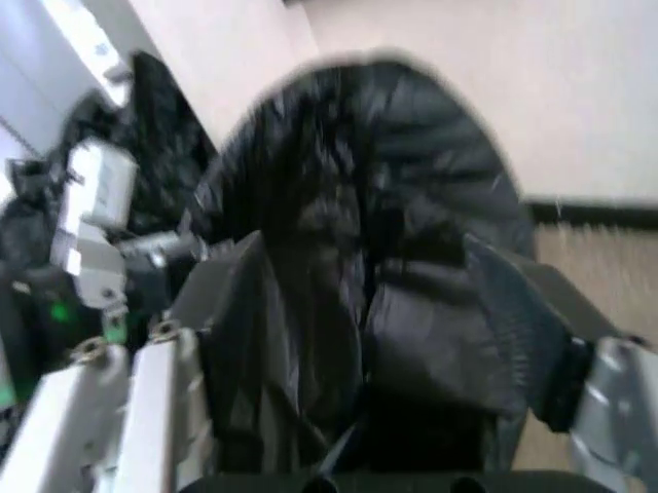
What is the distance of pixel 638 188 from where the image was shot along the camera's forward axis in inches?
20.83

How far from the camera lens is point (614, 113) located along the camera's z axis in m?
0.470

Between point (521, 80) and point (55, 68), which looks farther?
point (55, 68)

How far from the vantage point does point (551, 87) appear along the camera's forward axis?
480 millimetres

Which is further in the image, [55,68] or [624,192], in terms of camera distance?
[55,68]

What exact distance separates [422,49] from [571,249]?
1.260 feet

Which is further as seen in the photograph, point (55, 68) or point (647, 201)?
point (55, 68)

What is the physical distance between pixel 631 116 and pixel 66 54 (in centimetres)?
146.0

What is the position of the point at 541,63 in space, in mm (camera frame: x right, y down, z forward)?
(307, -195, 465)

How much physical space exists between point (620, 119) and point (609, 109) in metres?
0.021

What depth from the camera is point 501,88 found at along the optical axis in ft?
1.670

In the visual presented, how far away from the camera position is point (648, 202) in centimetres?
53.8

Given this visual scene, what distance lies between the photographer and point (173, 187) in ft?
2.861

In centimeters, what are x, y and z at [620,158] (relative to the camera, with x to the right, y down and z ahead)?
(46.0, -10.3, 50.9)

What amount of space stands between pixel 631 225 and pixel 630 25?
28.6cm

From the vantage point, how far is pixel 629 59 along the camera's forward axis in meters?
0.423

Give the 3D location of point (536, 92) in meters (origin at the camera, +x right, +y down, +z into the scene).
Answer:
(0.318, -0.173, 0.494)

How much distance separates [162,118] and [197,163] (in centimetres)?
11.7

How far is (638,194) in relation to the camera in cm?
53.6

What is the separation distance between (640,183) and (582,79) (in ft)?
0.610

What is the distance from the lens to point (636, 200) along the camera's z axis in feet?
1.784
